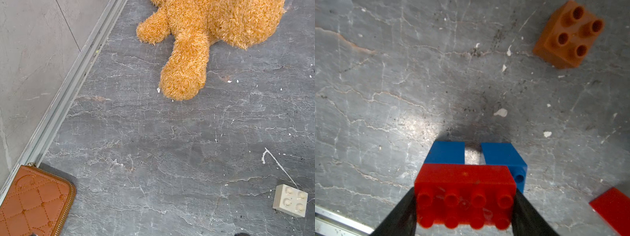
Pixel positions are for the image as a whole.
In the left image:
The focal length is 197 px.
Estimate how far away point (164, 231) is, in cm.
28.9
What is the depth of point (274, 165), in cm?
30.4
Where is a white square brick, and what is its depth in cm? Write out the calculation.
Pixel: (290, 199)
Opposite edges: (286, 213), (295, 188)
Size in pixels = sqrt((295 - 286)^2 + (213 - 188)^2) = 27 px
Real size: about 3.5 cm
Depth = focal length * real size / size in pixels = 197 * 3.5 / 27 = 25.5 cm
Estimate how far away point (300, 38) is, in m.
0.376
